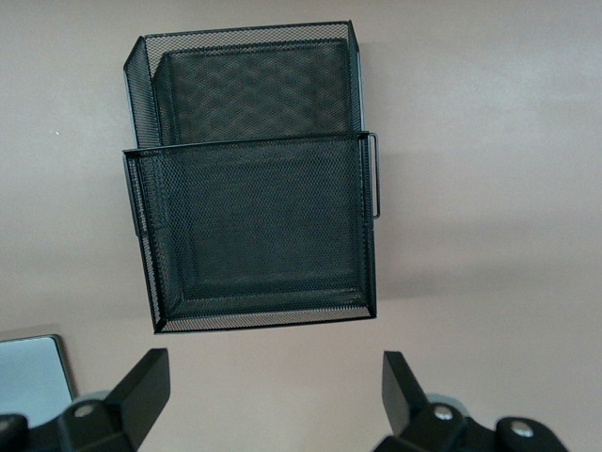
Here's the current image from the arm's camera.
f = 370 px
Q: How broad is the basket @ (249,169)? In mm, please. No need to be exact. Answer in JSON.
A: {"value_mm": 253}
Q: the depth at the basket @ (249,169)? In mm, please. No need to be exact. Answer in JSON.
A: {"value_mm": 513}
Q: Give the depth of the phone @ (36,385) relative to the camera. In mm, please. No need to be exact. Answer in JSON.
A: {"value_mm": 568}
